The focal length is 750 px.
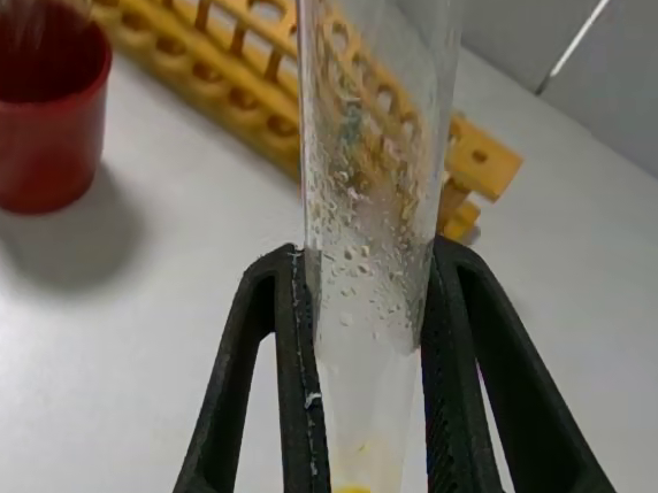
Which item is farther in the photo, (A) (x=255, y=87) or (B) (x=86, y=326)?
(A) (x=255, y=87)

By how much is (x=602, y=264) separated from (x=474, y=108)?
0.481ft

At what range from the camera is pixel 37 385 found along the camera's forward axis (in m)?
0.35

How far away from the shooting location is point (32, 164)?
366 mm

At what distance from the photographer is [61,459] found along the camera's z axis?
0.34m

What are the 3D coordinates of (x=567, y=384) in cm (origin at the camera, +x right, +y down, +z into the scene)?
(14.1, 8.2, 44.4)

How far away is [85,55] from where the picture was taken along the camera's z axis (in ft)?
1.25

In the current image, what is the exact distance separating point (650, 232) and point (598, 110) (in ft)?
0.33

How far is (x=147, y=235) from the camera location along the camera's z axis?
0.42 meters

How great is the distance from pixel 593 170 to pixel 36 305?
399 mm

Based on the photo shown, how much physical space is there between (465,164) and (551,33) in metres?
0.22

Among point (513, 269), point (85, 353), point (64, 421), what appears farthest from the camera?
point (513, 269)

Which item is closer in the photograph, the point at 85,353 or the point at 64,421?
the point at 64,421

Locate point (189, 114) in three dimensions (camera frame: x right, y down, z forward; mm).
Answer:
(-89, -83, 478)

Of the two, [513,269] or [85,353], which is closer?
[85,353]

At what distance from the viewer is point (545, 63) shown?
57.6 centimetres

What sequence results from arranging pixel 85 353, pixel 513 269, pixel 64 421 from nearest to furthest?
pixel 64 421 → pixel 85 353 → pixel 513 269

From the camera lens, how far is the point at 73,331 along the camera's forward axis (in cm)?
37.3

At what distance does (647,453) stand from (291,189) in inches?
10.33

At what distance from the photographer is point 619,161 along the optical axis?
0.58 metres

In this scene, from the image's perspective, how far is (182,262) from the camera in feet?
1.36

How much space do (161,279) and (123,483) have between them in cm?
11.4

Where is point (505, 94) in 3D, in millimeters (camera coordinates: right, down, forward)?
(133, -114, 584)
